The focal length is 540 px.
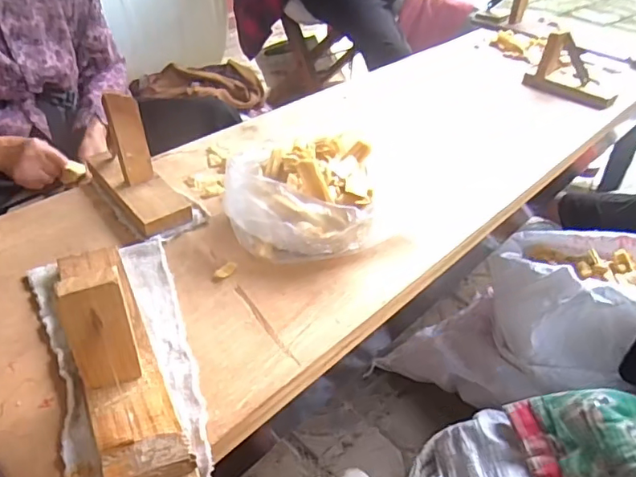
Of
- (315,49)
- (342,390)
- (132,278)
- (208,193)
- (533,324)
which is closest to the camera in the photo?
(132,278)

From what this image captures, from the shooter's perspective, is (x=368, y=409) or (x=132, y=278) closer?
(x=132, y=278)

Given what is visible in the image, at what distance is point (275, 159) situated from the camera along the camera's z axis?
2.032ft

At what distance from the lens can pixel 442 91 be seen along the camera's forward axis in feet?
3.340

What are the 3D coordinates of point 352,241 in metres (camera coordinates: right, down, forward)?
(0.036, 0.003, 0.576)

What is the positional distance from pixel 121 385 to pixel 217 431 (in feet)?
0.270

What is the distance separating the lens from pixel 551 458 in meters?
0.732

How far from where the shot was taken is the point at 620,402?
710mm

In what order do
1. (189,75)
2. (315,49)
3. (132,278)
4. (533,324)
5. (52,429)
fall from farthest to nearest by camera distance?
(315,49) → (189,75) → (533,324) → (132,278) → (52,429)

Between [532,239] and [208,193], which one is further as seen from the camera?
[532,239]

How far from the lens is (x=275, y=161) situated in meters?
0.618

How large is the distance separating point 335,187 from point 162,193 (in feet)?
0.670

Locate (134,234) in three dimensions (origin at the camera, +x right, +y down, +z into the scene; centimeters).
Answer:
(-20.8, -0.4, 60.0)

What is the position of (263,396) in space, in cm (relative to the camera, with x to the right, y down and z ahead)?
(-4.5, 13.1, 44.6)

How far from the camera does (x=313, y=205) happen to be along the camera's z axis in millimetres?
560

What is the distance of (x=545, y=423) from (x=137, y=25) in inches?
56.31

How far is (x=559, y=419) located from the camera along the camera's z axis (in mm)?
752

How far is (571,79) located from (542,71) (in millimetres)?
78

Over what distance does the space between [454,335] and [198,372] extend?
715 millimetres

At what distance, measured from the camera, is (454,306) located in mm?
1263

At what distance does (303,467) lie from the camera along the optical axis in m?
0.889

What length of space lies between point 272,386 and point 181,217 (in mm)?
244

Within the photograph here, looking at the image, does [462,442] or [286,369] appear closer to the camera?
[286,369]
